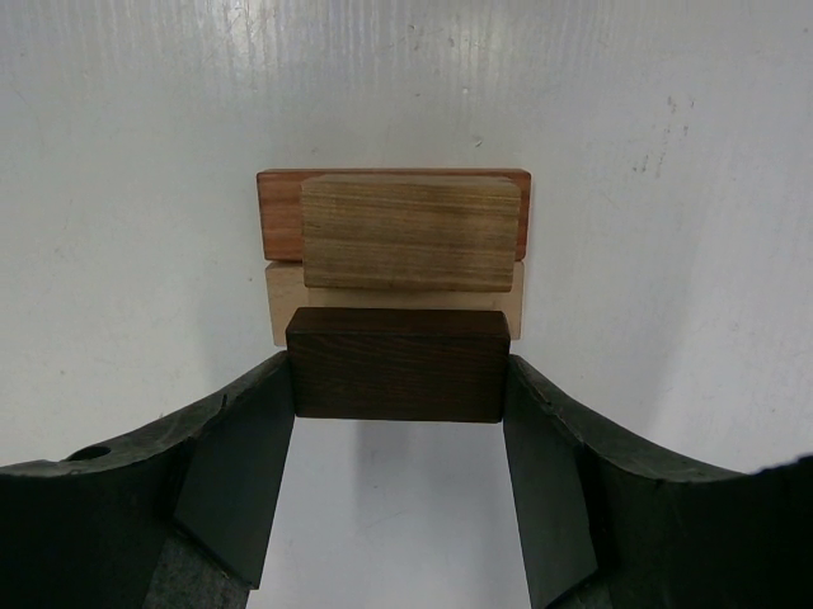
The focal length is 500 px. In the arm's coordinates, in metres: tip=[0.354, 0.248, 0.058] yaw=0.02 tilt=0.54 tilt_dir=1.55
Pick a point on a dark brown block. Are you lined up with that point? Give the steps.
Dark brown block: pixel (398, 364)
Spot straight below the gripper: (398, 363)
Error right in the image ~ 0.000 m
Error up in the image ~ 0.006 m
Image right, in the arm's axes = (cos(yaw), sin(yaw)) = (cos(0.02), sin(0.02)) = (1.000, 0.020)
Image up, in the arm's axes = (-sin(yaw), cos(yaw)) = (-0.020, 1.000)
Move = error right * image right + error up * image up = 0.000 * (1.000, 0.020) + 0.006 * (-0.020, 1.000) = (0.000, 0.006) m
Goal = tip + move = (0.354, 0.248) + (0.000, 0.006) = (0.354, 0.254) m
Length of the move = sqrt(0.000**2 + 0.006**2) = 0.006 m
Lined up (within 0.02 m)? 0.006 < 0.02, so yes
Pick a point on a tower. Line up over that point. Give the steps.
Tower: pixel (409, 232)
Spot straight below the gripper: (398, 363)
Error right in the image ~ 0.003 m
Error up in the image ~ 0.039 m
Image right, in the arm's axes = (cos(yaw), sin(yaw)) = (cos(0.02), sin(0.02)) = (1.000, 0.020)
Image up, in the arm's axes = (-sin(yaw), cos(yaw)) = (-0.020, 1.000)
Move = error right * image right + error up * image up = 0.003 * (1.000, 0.020) + 0.039 * (-0.020, 1.000) = (0.002, 0.039) m
Goal = tip + move = (0.354, 0.248) + (0.002, 0.039) = (0.356, 0.287) m
Length of the move = sqrt(0.002**2 + 0.039**2) = 0.039 m
Lined up before moving (within 0.02 m)? 0.039 >= 0.02, so no
